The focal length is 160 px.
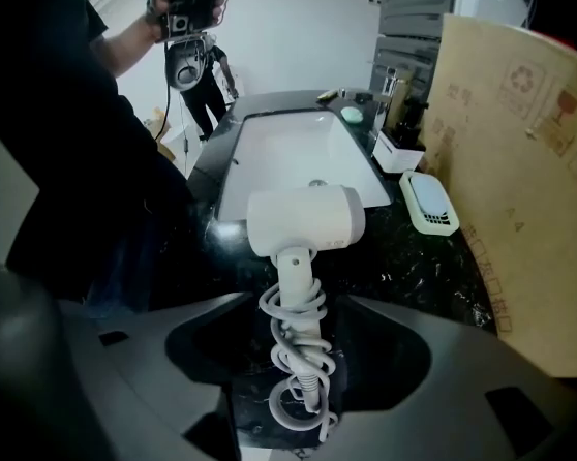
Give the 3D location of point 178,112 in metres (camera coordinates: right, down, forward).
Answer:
(-1.294, -1.329, 1.314)

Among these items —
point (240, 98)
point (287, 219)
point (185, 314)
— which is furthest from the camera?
point (240, 98)

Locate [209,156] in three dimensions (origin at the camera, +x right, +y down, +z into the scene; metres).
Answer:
(-0.180, -0.164, 0.312)

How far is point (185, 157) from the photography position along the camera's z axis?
141.3cm

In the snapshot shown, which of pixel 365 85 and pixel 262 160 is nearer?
pixel 262 160

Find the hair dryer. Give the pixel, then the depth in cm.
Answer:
(303, 221), 13.3 cm

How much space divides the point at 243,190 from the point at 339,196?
0.177 m

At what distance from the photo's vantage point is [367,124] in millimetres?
333

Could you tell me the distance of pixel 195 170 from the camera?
292mm

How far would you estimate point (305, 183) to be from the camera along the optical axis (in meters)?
0.252

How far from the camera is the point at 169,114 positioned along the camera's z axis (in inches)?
51.67

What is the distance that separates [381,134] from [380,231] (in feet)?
0.575

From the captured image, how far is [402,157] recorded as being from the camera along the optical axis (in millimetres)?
197

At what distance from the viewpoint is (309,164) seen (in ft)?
0.901

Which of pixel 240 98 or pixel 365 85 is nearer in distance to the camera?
pixel 240 98

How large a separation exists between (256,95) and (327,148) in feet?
1.719

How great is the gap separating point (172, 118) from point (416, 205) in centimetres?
233.9

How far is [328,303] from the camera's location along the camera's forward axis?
153 millimetres
